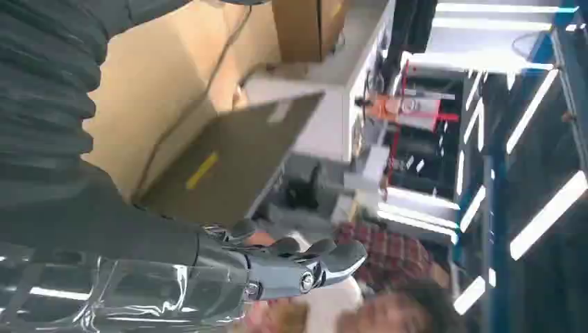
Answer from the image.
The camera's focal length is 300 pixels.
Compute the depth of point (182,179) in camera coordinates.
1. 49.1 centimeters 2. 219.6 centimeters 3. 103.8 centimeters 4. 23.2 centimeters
1.

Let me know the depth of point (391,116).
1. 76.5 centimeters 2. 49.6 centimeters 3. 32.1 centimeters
1.

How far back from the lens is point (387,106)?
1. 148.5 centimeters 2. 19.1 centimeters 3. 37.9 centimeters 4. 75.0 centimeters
4.

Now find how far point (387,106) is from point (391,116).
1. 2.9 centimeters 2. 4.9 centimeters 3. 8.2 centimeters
1.

